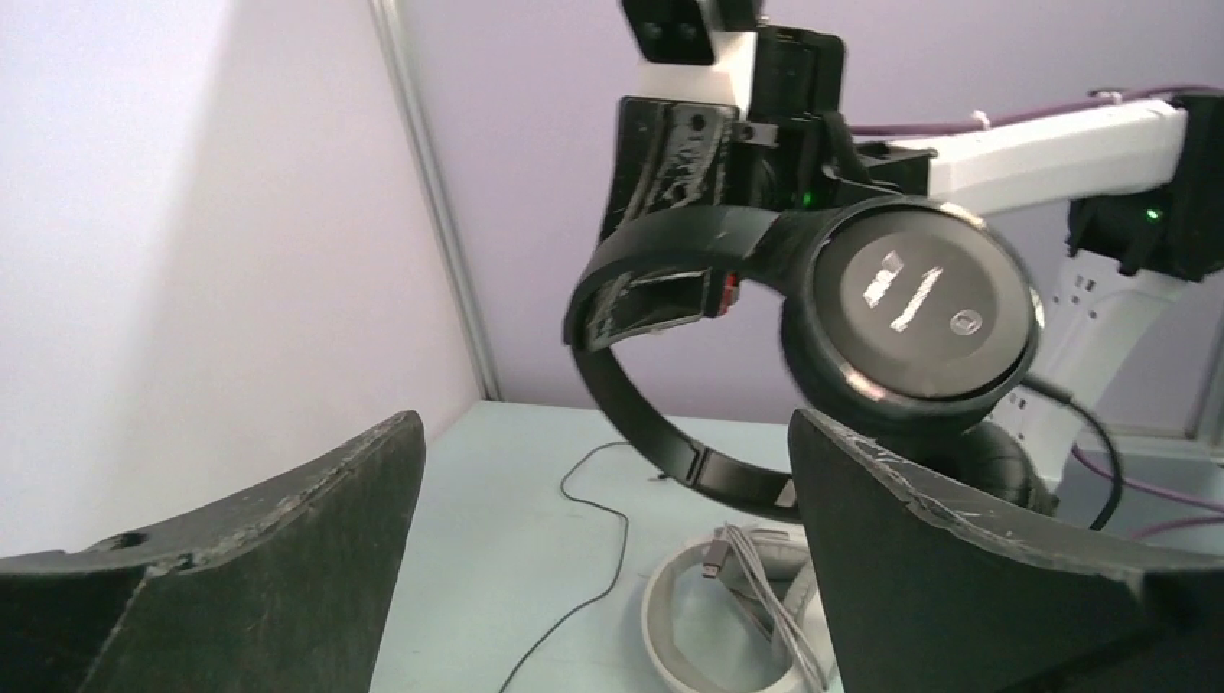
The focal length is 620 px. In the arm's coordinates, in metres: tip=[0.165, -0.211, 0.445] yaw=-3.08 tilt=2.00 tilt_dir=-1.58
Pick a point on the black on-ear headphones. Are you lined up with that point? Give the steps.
Black on-ear headphones: pixel (910, 311)
Where the gripper would land if lowered straight down: below the picture
Gap right in the picture ≈ 0.083 m
Gap up in the picture ≈ 0.026 m
Picture right, in the arm's axes = (cos(yaw), sin(yaw)) = (cos(-3.08), sin(-3.08)) = (-0.998, -0.062)
Picture up, in the arm's axes = (-sin(yaw), cos(yaw)) = (0.062, -0.998)
Move = gap right × picture right + gap up × picture up = 0.083 × (-0.998, -0.062) + 0.026 × (0.062, -0.998) = (-0.081, -0.031) m
Goal = tip + move = (0.165, -0.211) + (-0.081, -0.031) = (0.084, -0.242) m
Distance to move = √((-0.081)² + (-0.031)²) = 0.087 m
Lined up (within 0.02 m)? 0.087 ≥ 0.02, so no
